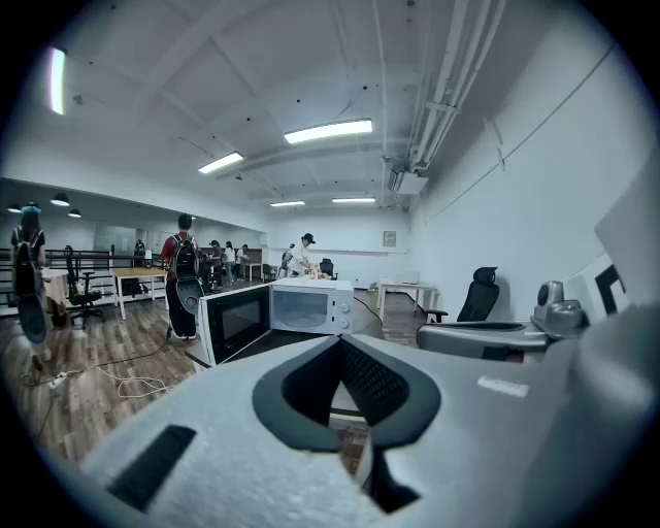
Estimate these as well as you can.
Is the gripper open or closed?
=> partly open
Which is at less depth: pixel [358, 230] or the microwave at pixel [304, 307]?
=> the microwave at pixel [304, 307]
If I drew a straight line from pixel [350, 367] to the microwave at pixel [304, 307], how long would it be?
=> 0.92 metres
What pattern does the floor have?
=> wood grain planks
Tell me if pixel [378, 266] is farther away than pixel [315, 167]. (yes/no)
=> yes
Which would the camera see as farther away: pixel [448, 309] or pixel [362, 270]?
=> pixel [362, 270]
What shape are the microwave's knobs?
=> round
